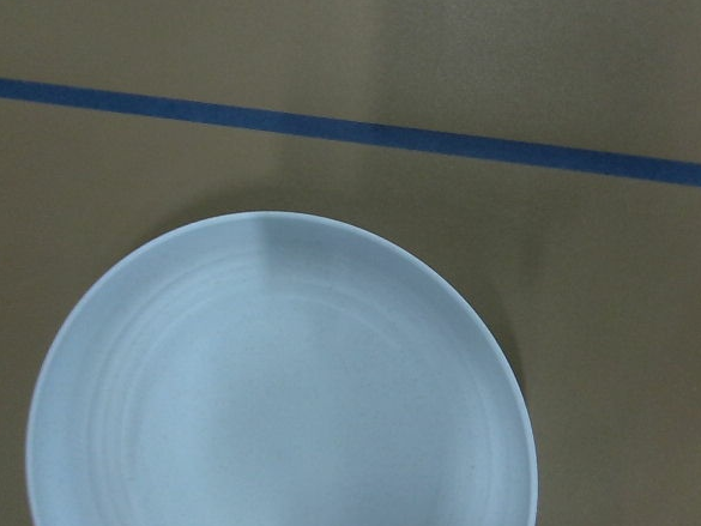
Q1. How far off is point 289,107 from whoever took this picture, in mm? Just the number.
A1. 265

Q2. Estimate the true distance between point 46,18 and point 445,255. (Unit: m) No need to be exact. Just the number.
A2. 0.23

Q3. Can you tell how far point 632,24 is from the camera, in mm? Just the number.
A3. 242

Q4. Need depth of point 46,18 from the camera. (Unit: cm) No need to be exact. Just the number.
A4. 28

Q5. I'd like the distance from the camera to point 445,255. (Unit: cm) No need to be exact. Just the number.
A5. 26

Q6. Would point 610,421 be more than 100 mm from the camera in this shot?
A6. yep

